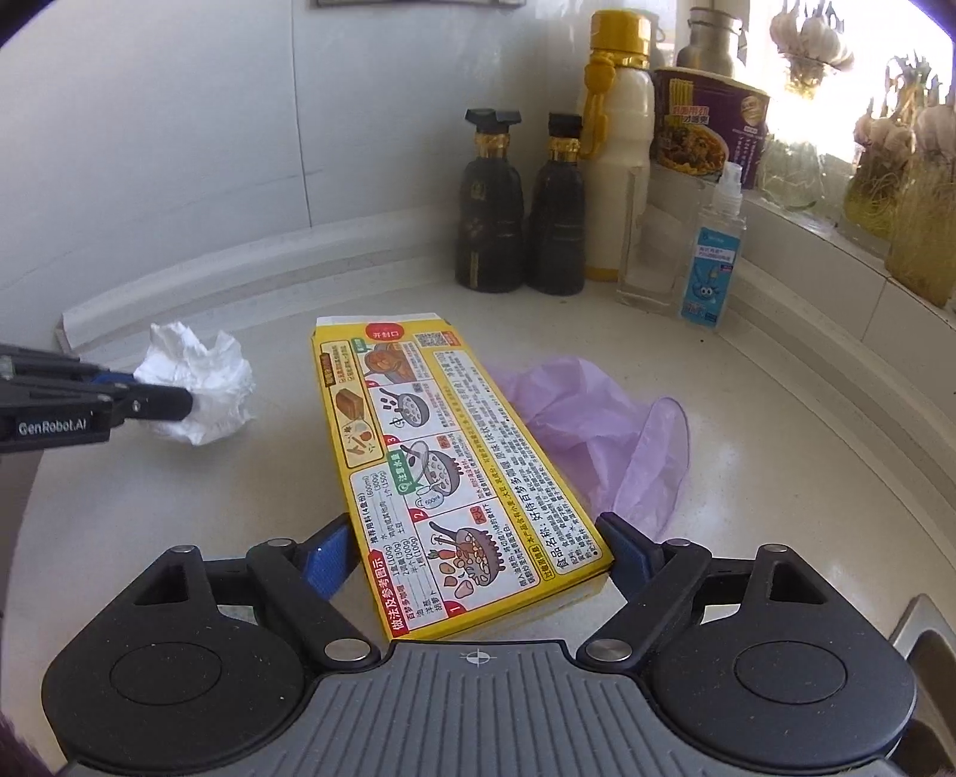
(1) How far is the yellow box from where the picture was taken? Tell me briefly.
Solution: That's 11.4 cm.
(2) For a two-finger grasp, how wide is the yellow box? Tell me briefly.
Solution: Close to 5.9 cm.
(3) What's the depth to the spray bottle at column 718, row 235? Tell me briefly.
Solution: The depth is 28.0 cm.
